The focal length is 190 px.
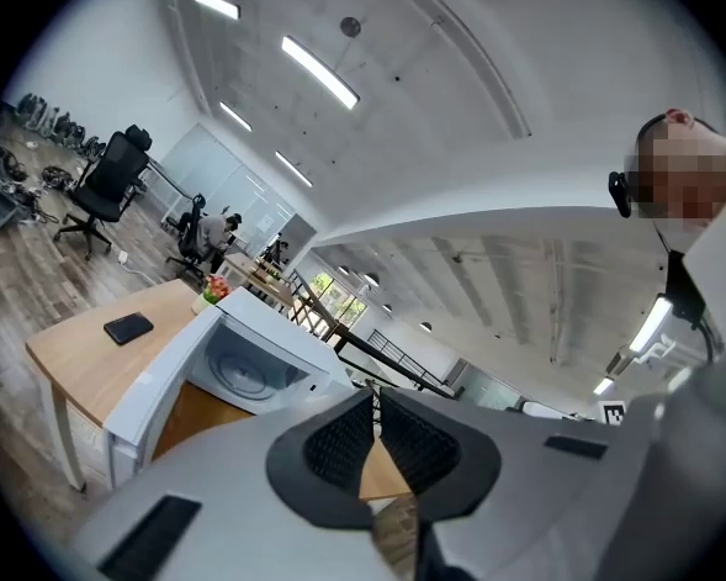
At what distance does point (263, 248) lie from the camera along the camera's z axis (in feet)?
15.80

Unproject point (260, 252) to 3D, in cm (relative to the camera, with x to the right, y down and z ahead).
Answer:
(-282.4, -105.9, 479.3)

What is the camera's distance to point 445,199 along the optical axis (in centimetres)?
153.3

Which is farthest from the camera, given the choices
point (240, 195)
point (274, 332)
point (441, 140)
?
point (240, 195)

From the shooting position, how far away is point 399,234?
2.00 metres

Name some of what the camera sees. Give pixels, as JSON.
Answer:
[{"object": "pale ceiling", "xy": [223, 86]}]

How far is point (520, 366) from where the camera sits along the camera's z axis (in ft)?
15.65

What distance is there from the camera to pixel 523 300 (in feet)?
10.73

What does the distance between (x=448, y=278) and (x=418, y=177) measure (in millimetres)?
2954

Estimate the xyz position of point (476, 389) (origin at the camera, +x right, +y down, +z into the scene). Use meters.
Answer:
(4.245, 3.735, 5.809)

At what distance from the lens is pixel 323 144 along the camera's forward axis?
3759mm

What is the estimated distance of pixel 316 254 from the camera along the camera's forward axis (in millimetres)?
7016

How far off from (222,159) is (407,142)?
16.117ft

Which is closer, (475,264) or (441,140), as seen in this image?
(441,140)

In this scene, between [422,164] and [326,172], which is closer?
[422,164]

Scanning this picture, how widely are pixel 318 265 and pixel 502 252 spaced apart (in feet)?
19.66

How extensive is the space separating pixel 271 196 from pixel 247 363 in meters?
5.45

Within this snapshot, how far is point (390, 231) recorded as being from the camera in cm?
208.2
